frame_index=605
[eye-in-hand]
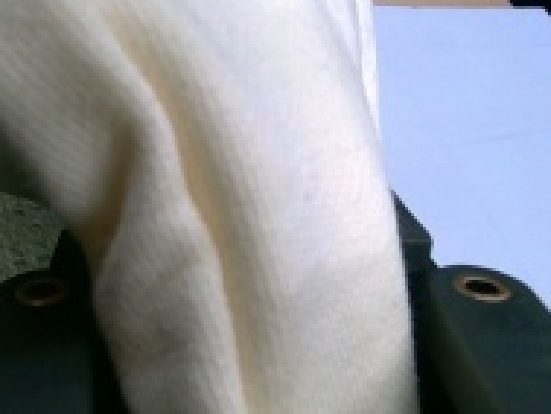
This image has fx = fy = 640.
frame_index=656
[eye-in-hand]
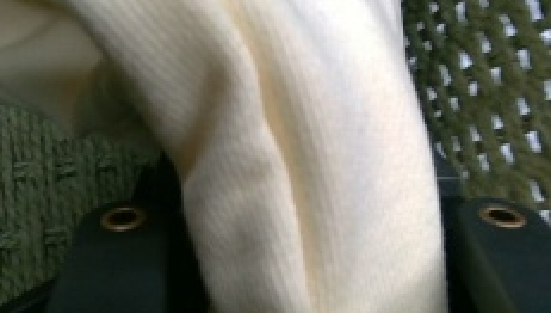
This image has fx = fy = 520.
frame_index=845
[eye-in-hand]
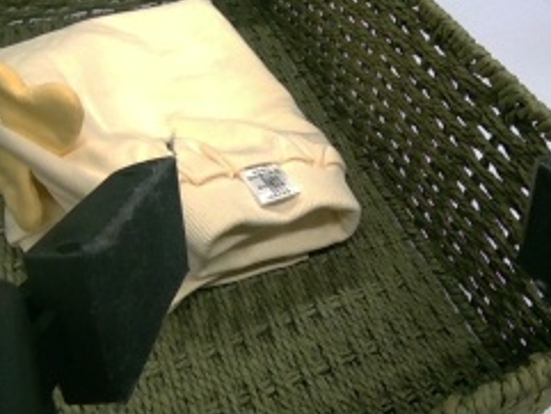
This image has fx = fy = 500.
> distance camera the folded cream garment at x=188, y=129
about 10 inches
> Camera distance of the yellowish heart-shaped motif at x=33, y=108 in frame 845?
about 8 inches
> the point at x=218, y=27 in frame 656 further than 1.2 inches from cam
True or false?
true
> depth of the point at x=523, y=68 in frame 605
about 25 inches
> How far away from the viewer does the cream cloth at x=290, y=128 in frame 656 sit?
about 3 inches
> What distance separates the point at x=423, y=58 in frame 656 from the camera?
about 8 inches
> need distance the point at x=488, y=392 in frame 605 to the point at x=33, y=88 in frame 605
about 2 inches
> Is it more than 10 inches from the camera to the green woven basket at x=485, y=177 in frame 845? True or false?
false
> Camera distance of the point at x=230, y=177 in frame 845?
about 9 inches
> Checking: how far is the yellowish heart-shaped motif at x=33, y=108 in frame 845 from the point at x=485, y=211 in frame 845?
about 7 inches
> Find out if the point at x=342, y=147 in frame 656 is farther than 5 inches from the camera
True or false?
false
